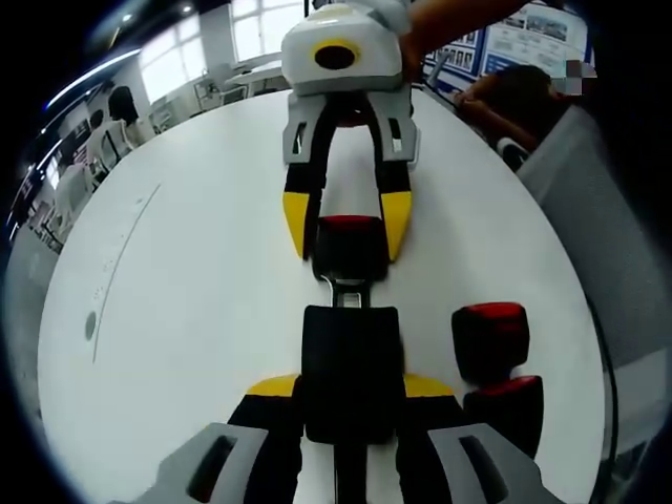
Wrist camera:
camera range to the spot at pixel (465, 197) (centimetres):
20.5
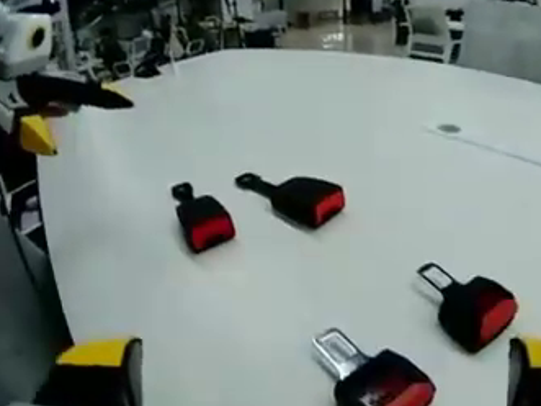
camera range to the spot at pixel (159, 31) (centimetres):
506.2
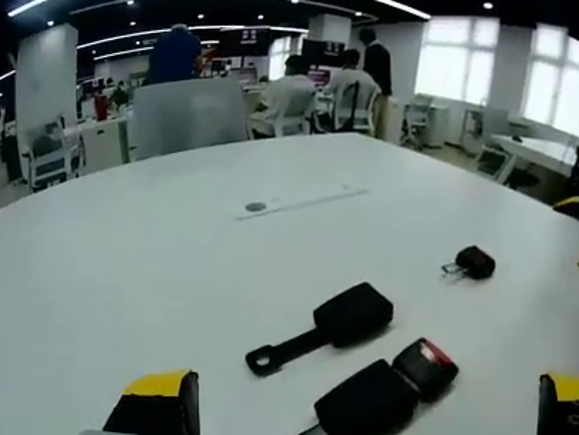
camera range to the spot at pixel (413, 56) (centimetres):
440.9
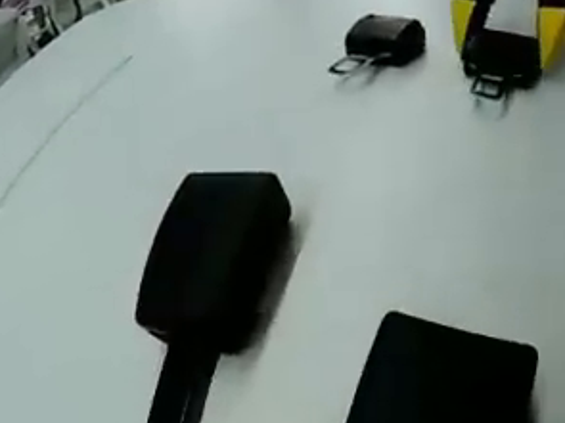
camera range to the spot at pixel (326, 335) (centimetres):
14.5
